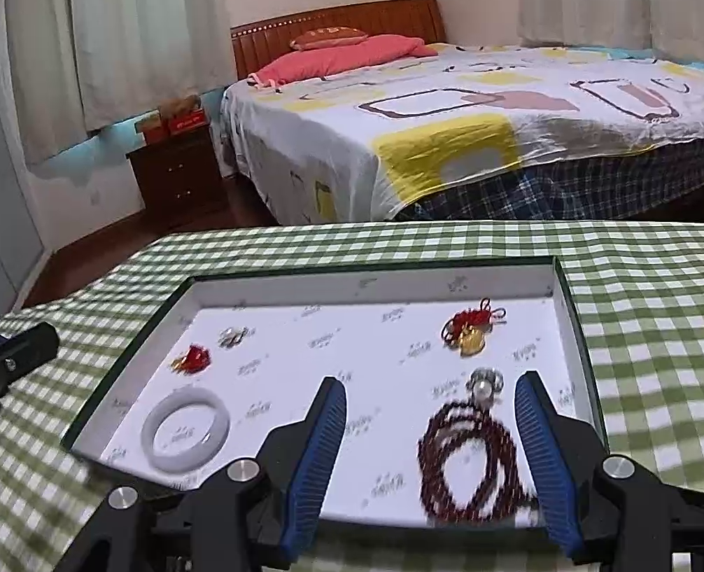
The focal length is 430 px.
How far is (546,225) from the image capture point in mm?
443

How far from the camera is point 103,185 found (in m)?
2.21

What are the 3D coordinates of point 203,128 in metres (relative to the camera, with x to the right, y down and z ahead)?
(-0.776, -0.775, 1.980)

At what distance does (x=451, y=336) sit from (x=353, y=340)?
7.3cm

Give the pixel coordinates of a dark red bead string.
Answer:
(470, 465)

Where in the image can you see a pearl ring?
(486, 385)

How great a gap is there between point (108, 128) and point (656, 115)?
2539mm

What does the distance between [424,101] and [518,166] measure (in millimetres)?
244

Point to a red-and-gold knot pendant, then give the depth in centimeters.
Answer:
[469,332], 28.1 centimeters

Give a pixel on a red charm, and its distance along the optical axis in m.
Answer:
(194,357), 0.330 m

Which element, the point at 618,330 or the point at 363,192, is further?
the point at 363,192

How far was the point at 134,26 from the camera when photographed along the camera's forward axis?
1821mm

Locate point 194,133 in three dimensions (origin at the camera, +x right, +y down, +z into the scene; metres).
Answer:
(-0.822, -0.750, 1.975)

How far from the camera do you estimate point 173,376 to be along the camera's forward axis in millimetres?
327

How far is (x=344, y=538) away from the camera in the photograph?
0.591ft

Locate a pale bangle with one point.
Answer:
(185, 429)

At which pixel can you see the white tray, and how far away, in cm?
(370, 293), 34.9 cm

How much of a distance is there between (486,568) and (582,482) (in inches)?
5.09

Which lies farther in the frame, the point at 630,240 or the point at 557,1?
the point at 557,1

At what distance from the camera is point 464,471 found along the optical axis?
204 mm

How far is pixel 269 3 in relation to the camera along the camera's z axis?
2.12 metres

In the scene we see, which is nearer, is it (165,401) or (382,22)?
(165,401)

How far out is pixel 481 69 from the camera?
1133mm
